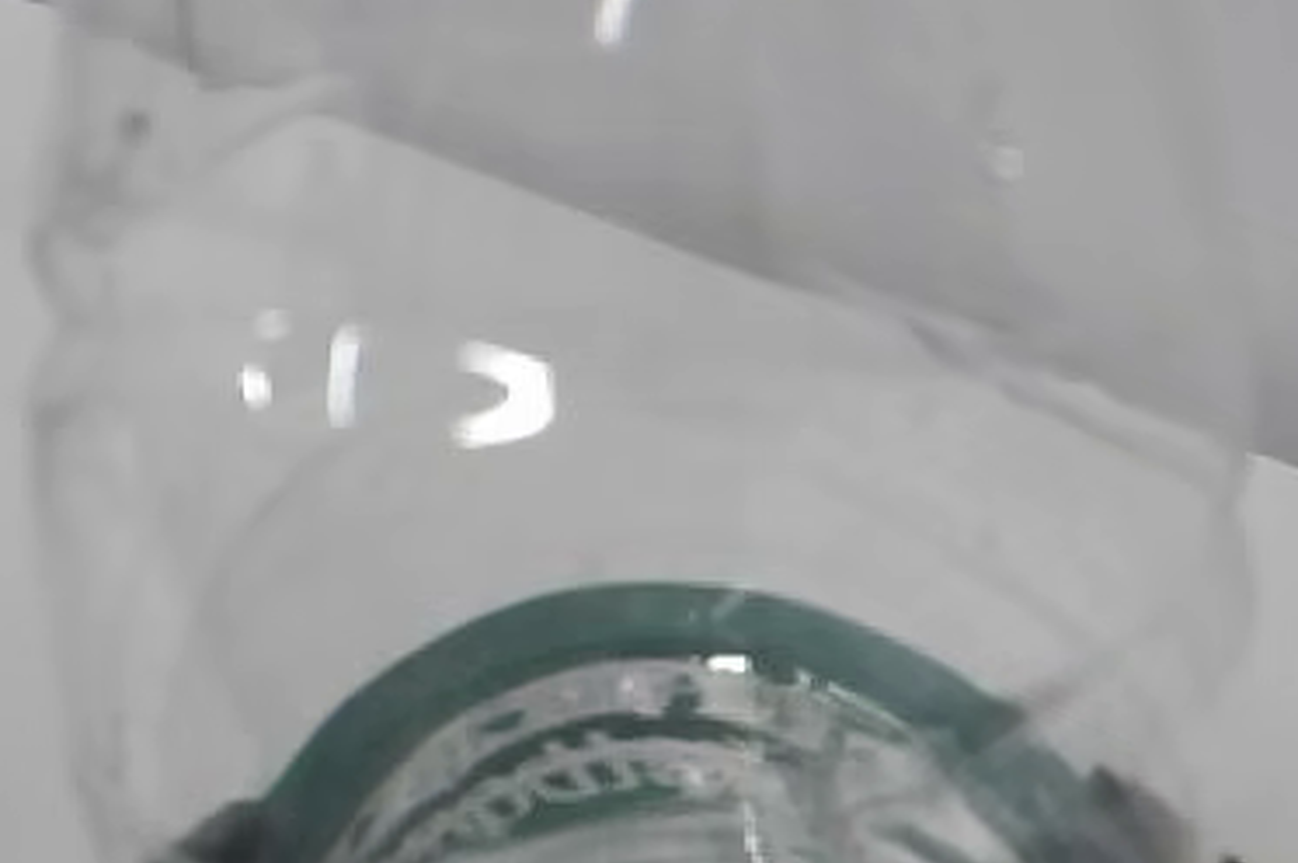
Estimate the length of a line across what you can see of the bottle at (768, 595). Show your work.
Actual size ≈ 20.2 cm
Opposite edges: (53, 595), (1240, 595)
Apparent size = 1240 - 53 = 1187 px
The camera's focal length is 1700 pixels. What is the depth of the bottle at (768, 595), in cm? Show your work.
Distance = focal length · actual size / apparent size = 1700 · 20.2 / 1187 = 28.9 cm
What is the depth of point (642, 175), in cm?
39.3
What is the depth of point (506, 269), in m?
0.378
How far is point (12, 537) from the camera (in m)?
0.304
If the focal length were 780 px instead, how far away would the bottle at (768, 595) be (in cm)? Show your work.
Distance = focal length · actual size / apparent size = 780 · 20.2 / 1187 = 13.3 cm
